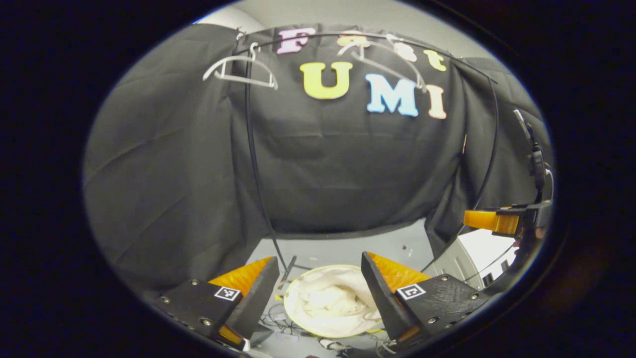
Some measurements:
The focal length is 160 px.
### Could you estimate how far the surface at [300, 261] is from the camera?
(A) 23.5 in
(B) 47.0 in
(B)

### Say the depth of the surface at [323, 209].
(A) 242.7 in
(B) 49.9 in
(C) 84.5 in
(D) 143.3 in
(B)

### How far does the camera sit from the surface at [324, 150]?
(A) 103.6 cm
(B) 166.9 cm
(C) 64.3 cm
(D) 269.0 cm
(A)

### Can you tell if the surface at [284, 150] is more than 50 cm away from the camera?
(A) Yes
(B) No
(A)

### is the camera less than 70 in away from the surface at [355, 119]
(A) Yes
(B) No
(A)

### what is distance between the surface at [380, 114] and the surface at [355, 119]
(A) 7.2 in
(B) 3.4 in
(A)

